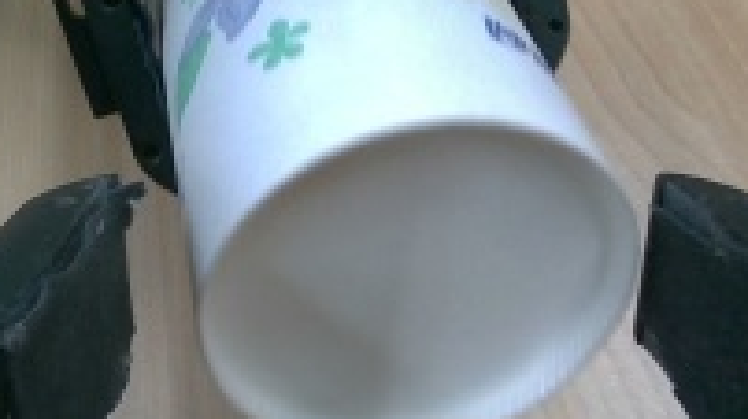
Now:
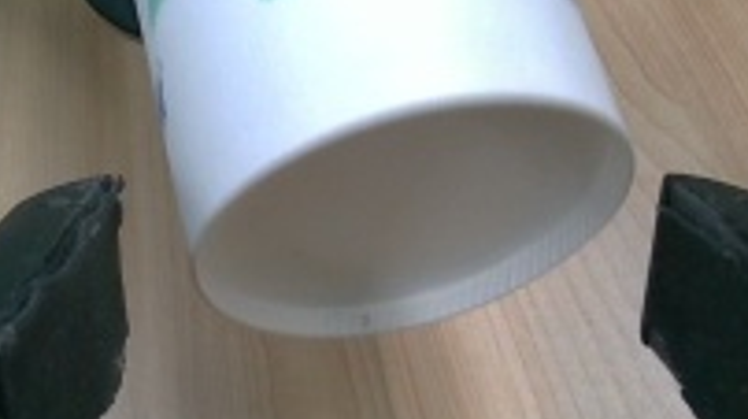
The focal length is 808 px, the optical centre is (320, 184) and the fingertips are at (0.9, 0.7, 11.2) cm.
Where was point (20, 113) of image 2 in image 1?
[6, 125]
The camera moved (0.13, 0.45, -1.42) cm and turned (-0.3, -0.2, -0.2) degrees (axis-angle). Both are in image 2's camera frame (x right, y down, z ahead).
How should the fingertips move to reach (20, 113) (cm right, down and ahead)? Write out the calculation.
In image 1: (6, 125)
Lens distortion: small, but the point shifts too little to triangulate reliably
Estimated depth ≈ 31.4 cm
Right of the camera = (x - centre x) × depth / focal length = (20 - 320) × 31.4 / 808 = -11.7 cm
Down from the camera = (y - centre y) × depth / focal length = (113 - 184) × 31.4 / 808 = -2.8 cm
Offset = (right, down, depth) - fingertips = (-11.7, -2.8, 31.4) - (0.9, 0.7, 11.2) = (-12.6, -3.5, 20.2) cm
Between the fingers? no
